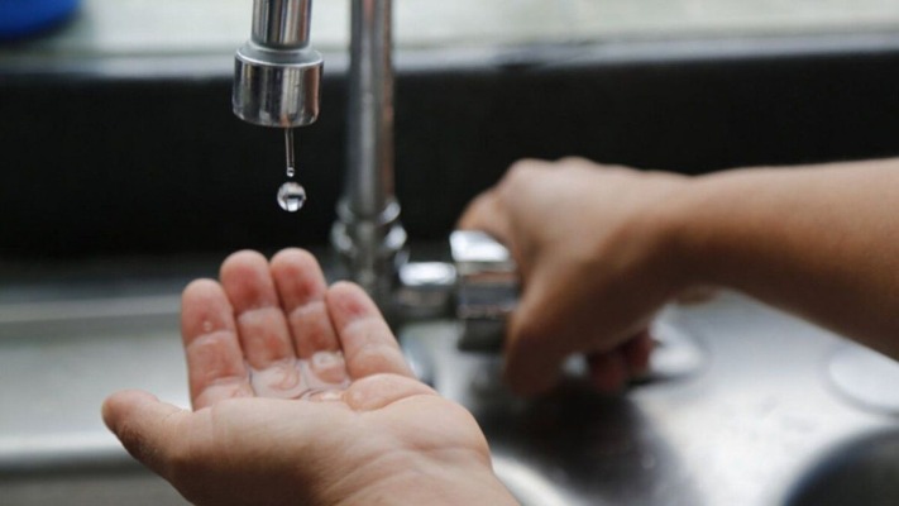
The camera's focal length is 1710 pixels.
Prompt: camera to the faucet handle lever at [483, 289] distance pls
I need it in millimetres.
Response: 725

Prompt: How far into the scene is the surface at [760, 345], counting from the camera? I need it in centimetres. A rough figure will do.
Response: 78

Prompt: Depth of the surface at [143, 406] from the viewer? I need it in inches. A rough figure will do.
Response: 24

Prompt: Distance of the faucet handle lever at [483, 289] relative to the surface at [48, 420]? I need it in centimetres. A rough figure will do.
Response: 19

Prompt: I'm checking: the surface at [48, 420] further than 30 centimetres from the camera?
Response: yep

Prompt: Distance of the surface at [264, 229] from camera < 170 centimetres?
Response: yep

